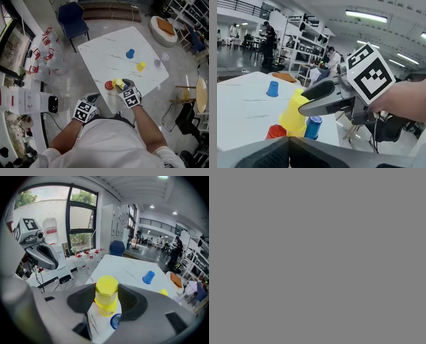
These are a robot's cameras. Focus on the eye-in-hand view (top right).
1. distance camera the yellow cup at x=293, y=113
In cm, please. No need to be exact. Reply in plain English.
Along the camera's viewing axis, the yellow cup at x=293, y=113 is 22 cm out.
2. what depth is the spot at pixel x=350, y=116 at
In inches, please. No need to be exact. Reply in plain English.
The camera is separated from the spot at pixel x=350, y=116 by 9 in.
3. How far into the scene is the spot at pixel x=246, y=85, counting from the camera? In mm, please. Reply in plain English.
The spot at pixel x=246, y=85 lies at roughly 485 mm from the camera.
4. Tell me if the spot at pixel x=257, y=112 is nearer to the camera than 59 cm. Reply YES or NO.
YES
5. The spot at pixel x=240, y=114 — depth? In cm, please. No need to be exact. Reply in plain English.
The camera is separated from the spot at pixel x=240, y=114 by 28 cm.
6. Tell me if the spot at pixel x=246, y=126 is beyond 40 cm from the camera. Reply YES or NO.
NO
